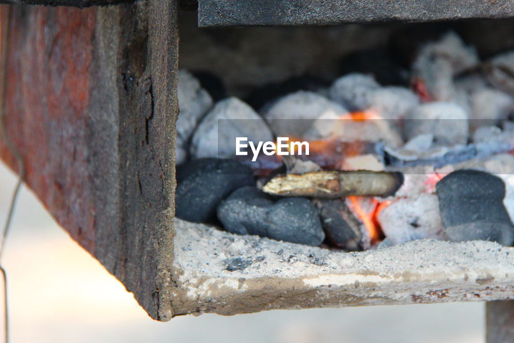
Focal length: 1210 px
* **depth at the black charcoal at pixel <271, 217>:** 627mm
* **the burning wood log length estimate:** 76mm
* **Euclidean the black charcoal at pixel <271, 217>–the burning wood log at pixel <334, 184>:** 46mm
